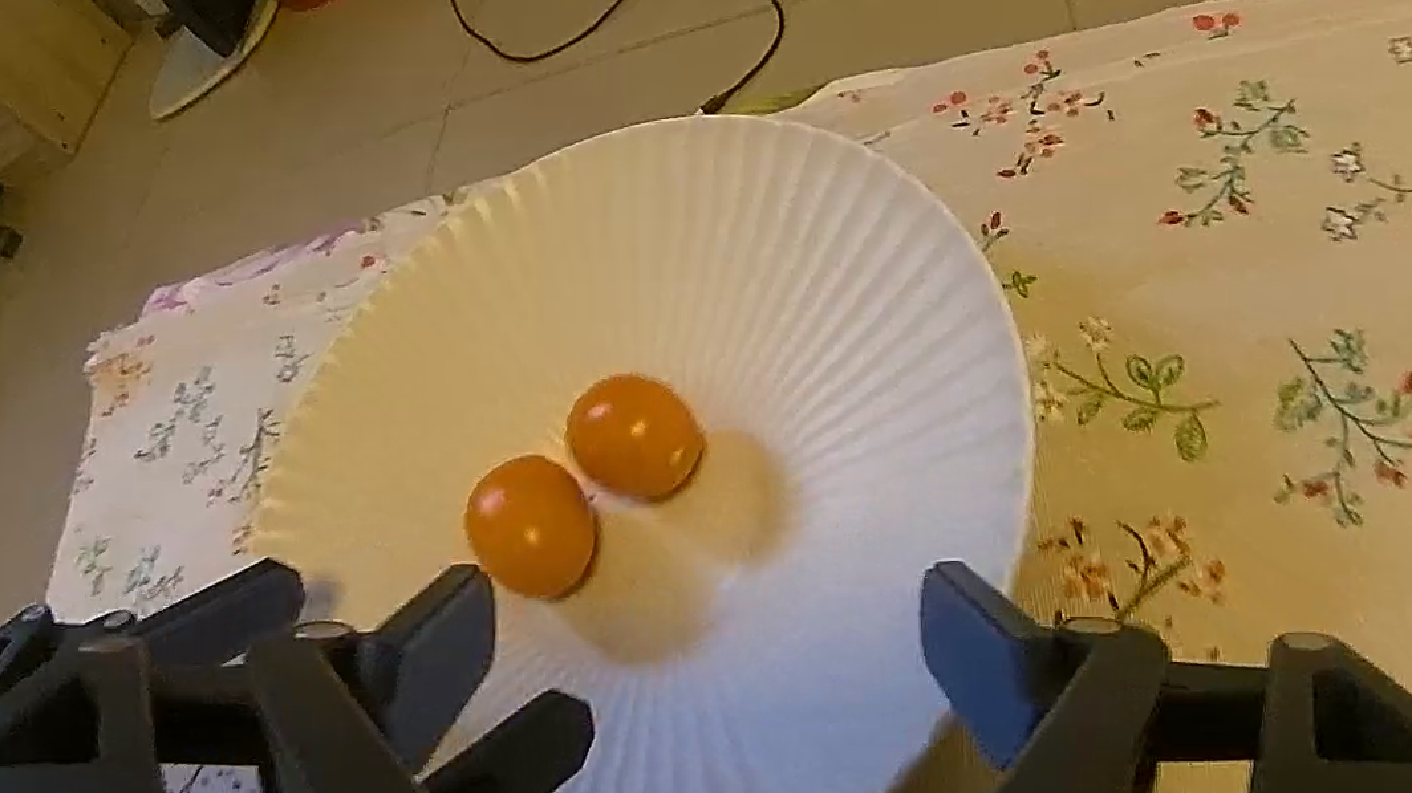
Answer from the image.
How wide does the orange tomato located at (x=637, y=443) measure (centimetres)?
3.2

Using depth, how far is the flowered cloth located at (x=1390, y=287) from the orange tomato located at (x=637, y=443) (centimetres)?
18.6

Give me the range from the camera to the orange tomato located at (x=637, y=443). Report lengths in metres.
0.234

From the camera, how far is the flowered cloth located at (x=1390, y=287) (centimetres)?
19.2

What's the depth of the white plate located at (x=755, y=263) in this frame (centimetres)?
24.9

